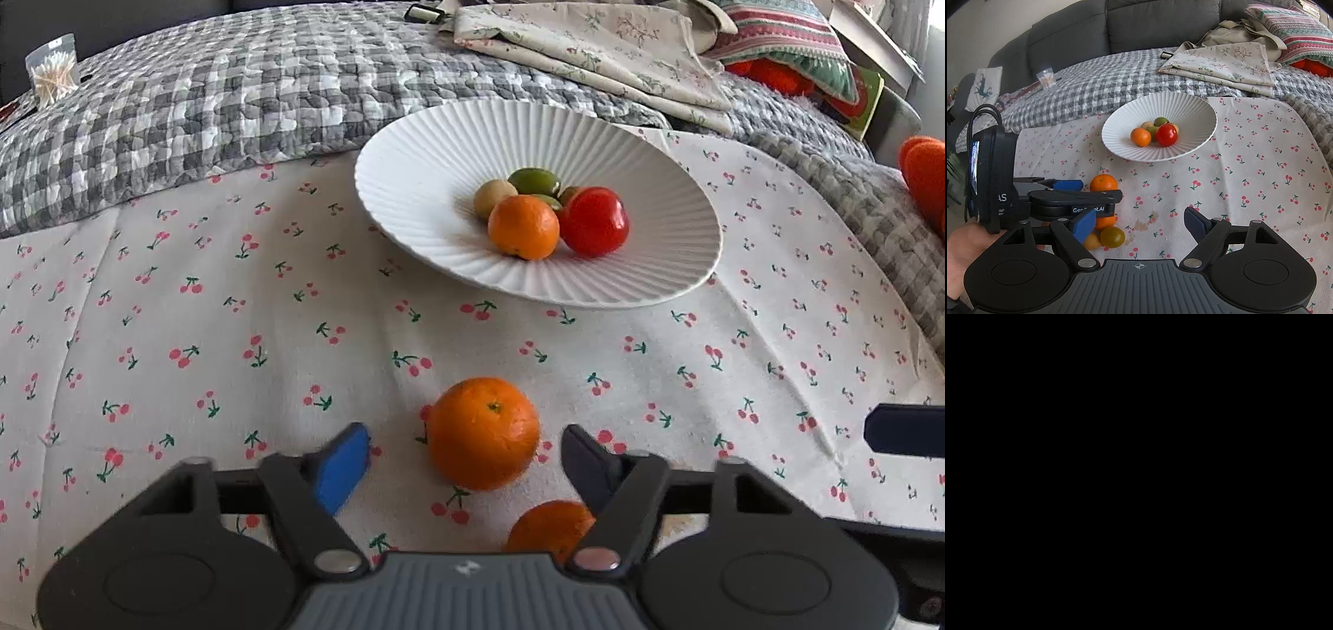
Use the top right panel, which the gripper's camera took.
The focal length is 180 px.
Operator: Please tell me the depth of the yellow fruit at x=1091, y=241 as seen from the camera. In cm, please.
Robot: 21.6 cm.
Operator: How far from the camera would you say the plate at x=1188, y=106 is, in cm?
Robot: 35.3 cm.
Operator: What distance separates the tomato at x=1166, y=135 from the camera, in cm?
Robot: 29.4 cm.
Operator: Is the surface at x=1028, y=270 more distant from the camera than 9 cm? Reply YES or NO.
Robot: NO.
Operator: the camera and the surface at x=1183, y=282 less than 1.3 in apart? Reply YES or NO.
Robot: NO.
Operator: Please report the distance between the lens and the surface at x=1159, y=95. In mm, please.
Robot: 392 mm.
